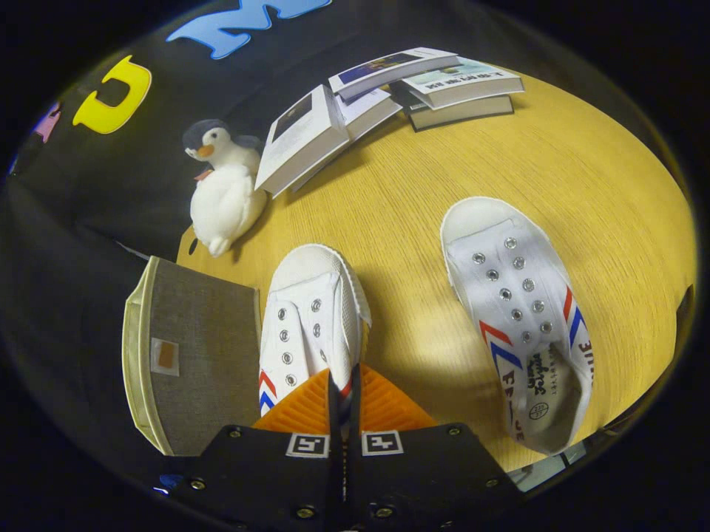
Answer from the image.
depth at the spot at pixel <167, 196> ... 63 centimeters
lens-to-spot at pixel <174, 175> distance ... 58 centimeters
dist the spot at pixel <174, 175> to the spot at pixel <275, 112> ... 40 centimeters
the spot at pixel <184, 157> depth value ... 54 centimeters
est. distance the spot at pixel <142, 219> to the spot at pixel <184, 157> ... 36 centimeters
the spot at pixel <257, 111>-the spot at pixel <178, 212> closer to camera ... the spot at pixel <257, 111>
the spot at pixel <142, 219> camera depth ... 65 centimeters
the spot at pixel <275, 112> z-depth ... 52 centimeters
